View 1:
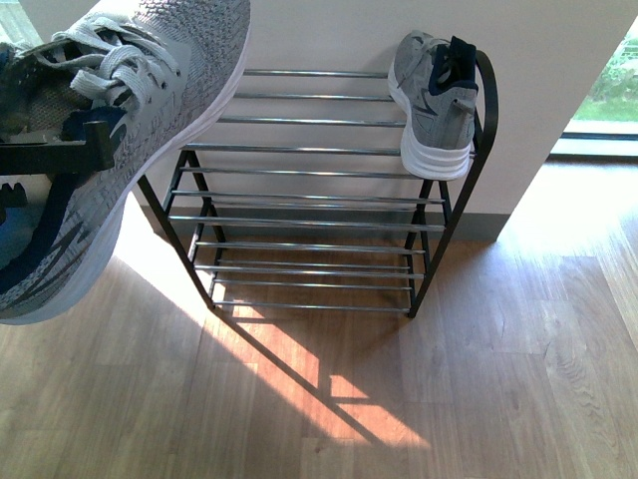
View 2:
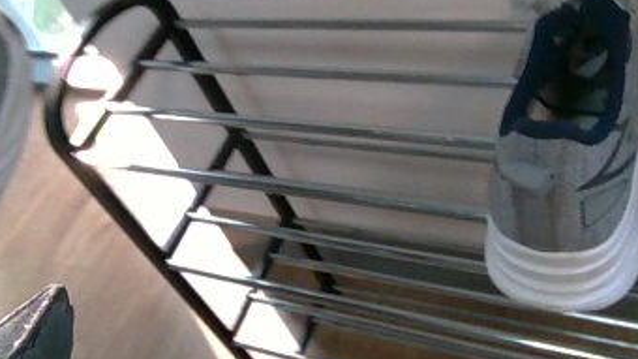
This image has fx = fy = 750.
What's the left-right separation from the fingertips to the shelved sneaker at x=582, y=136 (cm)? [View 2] 10.8 right
